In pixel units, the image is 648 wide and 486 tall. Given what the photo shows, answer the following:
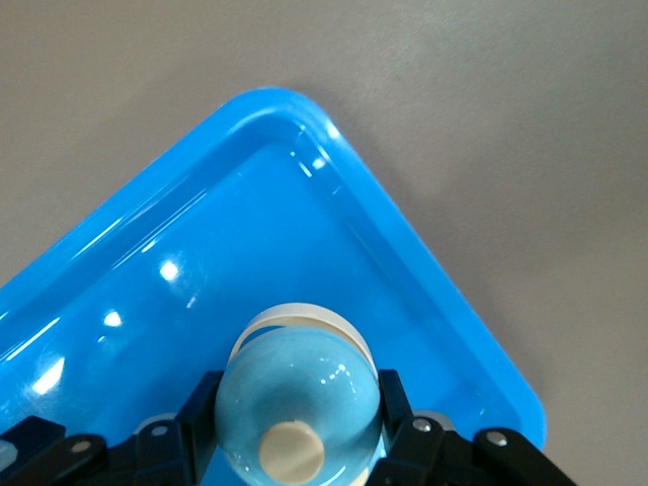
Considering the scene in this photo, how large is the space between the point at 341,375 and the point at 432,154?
6.06 inches

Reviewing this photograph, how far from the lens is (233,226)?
23.2 cm

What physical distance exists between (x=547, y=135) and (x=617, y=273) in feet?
0.326

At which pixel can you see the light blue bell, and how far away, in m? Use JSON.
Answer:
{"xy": [299, 391], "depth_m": 0.122}

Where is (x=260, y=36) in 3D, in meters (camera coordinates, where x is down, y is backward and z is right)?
(-0.118, -0.221, -0.037)

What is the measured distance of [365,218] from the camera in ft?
0.693

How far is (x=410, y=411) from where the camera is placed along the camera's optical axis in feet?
0.404

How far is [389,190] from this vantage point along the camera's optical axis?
234 millimetres

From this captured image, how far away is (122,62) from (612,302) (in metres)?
0.331

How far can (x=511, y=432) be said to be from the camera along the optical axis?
0.105 metres

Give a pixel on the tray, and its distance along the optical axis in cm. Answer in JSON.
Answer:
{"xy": [405, 232], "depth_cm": 20.6}

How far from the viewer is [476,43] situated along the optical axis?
22.5 cm

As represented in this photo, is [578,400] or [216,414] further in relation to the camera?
[578,400]

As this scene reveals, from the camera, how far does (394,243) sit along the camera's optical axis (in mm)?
207

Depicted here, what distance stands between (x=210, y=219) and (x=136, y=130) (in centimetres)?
6.6

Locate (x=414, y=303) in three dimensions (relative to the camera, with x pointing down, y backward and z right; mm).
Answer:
(35, -236, 53)

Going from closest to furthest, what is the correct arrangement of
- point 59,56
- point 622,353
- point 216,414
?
point 216,414 < point 59,56 < point 622,353

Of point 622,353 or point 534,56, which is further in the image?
point 622,353

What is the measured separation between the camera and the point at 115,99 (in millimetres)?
223
